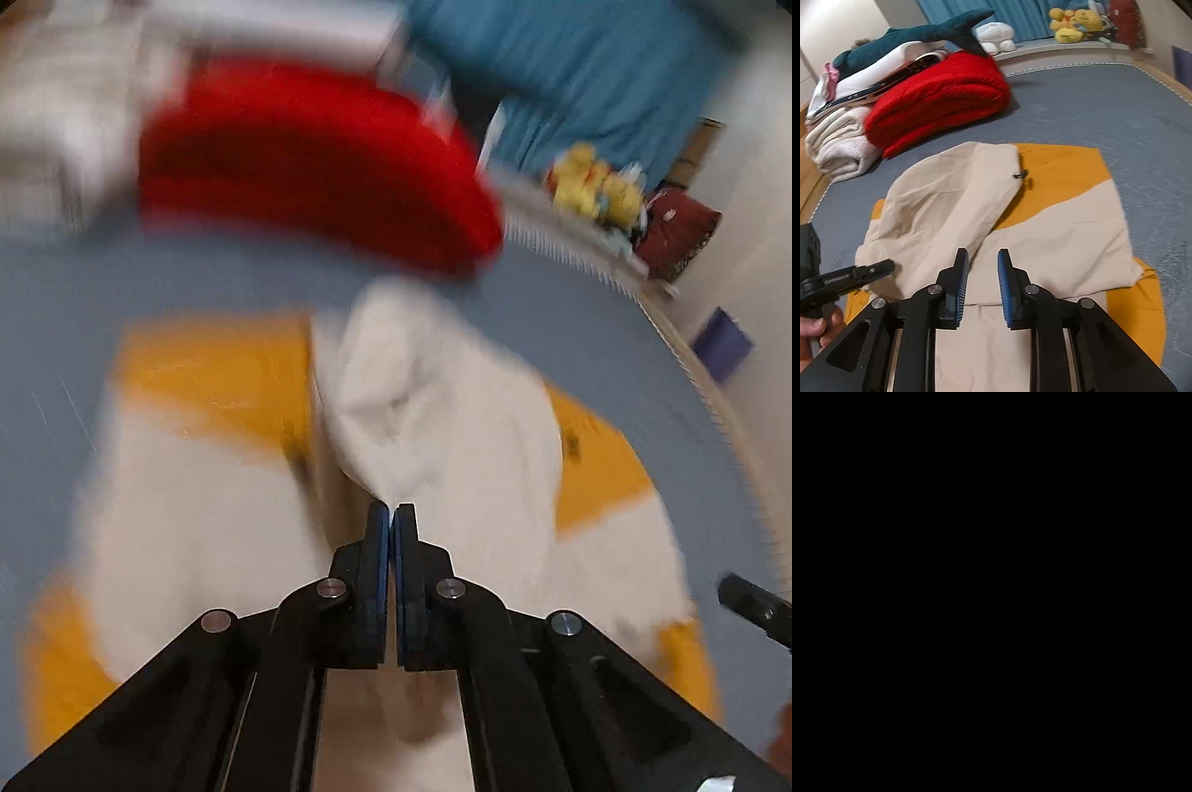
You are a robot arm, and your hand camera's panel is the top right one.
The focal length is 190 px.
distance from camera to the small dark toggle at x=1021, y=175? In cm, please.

32.4 centimetres

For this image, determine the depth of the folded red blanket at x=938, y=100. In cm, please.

50.8 centimetres

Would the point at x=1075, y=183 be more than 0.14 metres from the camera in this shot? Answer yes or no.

yes

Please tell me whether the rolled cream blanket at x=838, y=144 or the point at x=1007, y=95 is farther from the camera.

the rolled cream blanket at x=838, y=144

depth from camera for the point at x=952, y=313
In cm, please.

7.1 centimetres

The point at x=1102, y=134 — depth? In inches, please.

14.8 inches

